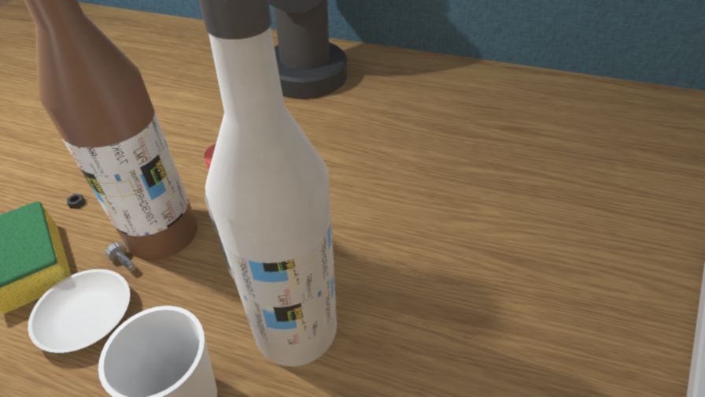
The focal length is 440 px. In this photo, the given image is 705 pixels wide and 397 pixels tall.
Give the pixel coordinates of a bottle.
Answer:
(269, 192)

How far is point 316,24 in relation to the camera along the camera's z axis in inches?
24.46

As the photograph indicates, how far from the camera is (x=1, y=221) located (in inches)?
17.55

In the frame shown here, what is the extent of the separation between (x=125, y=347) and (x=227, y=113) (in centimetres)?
20.1

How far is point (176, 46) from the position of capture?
789 mm

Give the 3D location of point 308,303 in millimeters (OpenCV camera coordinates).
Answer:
(-32, 76, 320)

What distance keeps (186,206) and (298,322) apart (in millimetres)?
200

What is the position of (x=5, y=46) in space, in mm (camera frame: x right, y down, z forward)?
(-618, -269, 787)

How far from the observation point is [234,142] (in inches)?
9.20

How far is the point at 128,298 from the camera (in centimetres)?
41.0

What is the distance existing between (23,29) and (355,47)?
629 millimetres

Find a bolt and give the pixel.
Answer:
(119, 255)

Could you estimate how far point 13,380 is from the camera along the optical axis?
1.226 feet

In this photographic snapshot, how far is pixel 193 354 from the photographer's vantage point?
356mm

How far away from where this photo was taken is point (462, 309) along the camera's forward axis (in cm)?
42.1

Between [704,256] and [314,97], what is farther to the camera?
[314,97]

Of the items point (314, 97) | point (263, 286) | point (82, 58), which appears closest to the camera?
point (263, 286)

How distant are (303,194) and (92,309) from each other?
292 millimetres

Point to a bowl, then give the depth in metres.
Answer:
(79, 310), 0.416 metres

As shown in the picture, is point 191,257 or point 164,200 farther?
point 191,257

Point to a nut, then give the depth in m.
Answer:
[75, 201], 0.520 m
